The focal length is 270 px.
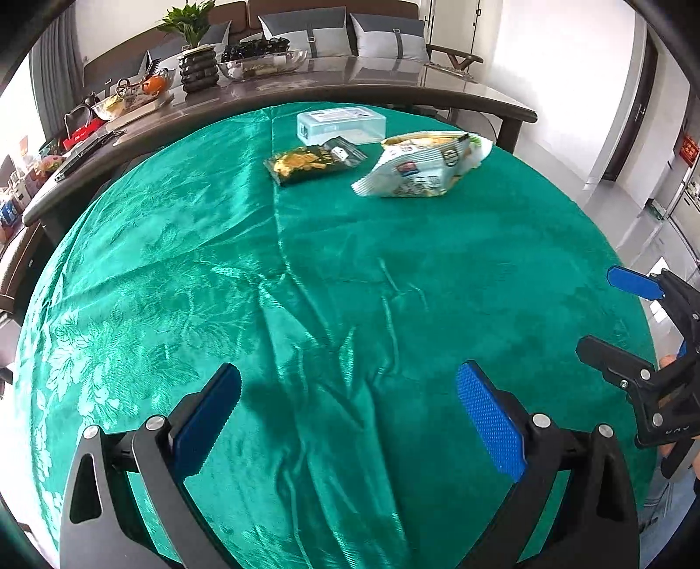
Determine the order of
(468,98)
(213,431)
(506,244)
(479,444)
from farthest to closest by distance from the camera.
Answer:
(468,98)
(506,244)
(479,444)
(213,431)

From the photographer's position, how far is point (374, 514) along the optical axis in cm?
8.1

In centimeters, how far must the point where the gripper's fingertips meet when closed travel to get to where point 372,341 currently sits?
1.6

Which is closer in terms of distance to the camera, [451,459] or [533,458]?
[533,458]

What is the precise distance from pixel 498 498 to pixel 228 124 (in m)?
0.49

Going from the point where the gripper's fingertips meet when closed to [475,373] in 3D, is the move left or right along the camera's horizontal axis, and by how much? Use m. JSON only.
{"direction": "right", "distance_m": 0.051}

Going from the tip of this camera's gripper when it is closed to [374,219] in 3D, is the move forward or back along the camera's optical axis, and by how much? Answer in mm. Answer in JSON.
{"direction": "forward", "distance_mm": 56}

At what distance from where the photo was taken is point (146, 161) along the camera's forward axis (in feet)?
0.89

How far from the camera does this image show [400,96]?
1.297 ft

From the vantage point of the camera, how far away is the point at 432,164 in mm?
170

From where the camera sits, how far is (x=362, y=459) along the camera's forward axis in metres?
0.10

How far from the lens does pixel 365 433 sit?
104 millimetres

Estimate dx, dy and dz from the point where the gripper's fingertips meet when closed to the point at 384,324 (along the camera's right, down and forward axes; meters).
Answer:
(0.018, -0.018, 0.006)

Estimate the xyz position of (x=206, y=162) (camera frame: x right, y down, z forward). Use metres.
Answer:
(-0.161, -0.147, 0.245)

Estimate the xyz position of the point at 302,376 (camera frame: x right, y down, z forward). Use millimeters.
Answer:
(-21, 38, 118)

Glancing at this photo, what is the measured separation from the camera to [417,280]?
155 mm

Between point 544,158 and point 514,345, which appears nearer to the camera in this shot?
point 514,345

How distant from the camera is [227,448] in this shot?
0.313 feet

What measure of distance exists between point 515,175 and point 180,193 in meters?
0.37

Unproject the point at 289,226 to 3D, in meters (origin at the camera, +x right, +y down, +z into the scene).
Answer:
(-0.041, -0.046, 0.178)

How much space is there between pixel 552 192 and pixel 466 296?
0.806ft

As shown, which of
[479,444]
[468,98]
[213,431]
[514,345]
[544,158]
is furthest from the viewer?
[544,158]

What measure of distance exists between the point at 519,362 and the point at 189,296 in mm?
196

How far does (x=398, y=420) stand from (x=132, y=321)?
0.17 metres

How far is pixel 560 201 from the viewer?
238mm

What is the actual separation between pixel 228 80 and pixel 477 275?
0.69m

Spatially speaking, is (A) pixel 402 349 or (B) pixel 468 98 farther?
(B) pixel 468 98
